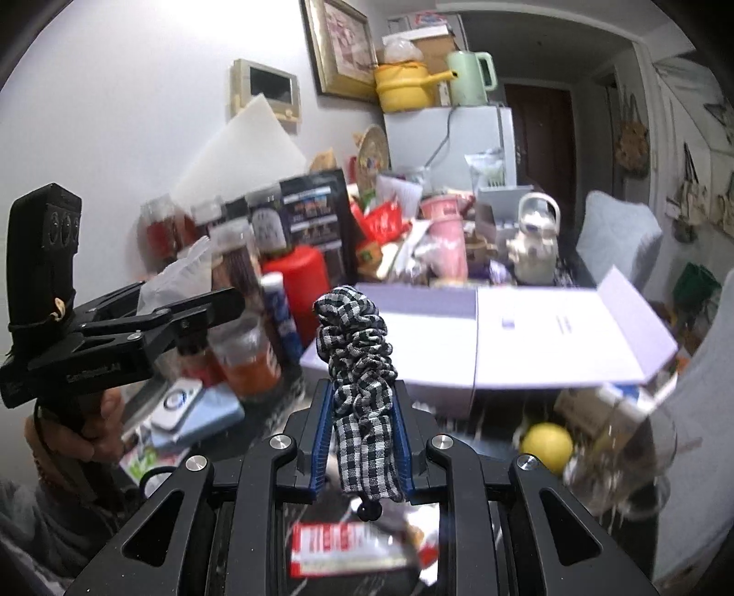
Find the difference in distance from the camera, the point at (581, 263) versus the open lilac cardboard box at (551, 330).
296 millimetres, approximately.

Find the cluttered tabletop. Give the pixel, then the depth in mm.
(275, 404), 379 millimetres

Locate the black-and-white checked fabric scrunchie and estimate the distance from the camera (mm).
(358, 349), 117 millimetres

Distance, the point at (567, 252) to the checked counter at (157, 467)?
I can't spot any checked counter.

